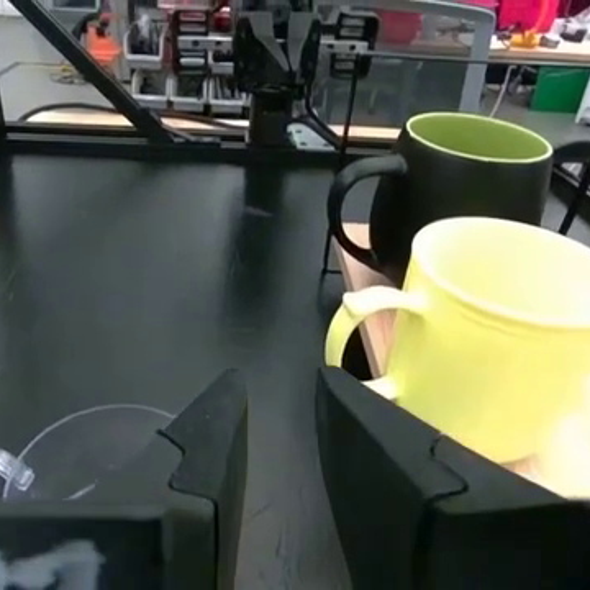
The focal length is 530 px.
Relative to where the hand is now, is the yellow mug left or right?
=> right
How much more forward travel do the fingers need to be level with the yellow mug? [inches]
=> 3.4
